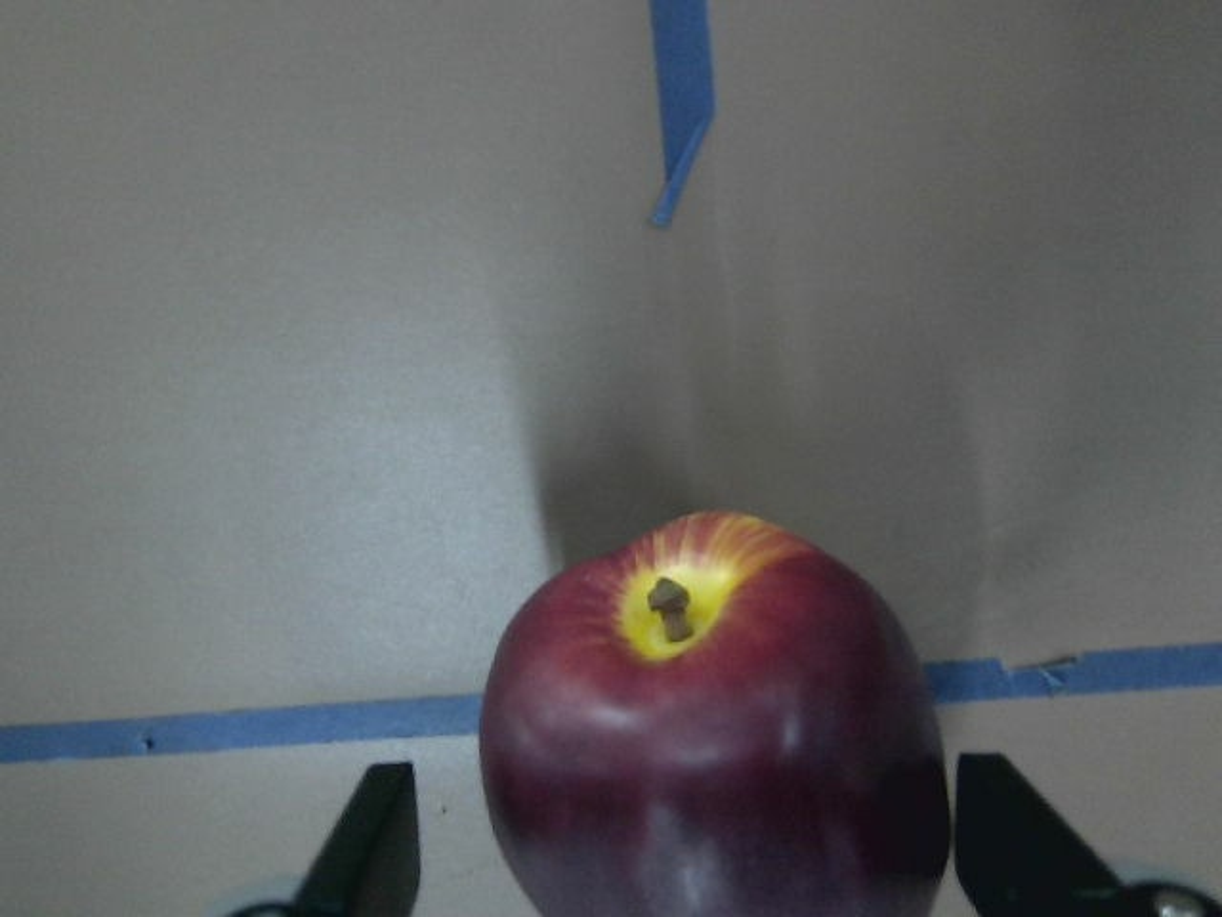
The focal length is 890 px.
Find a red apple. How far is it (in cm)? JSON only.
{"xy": [711, 744], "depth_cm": 12.1}
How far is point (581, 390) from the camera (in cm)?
17.4
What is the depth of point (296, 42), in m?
0.16
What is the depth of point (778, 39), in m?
0.15
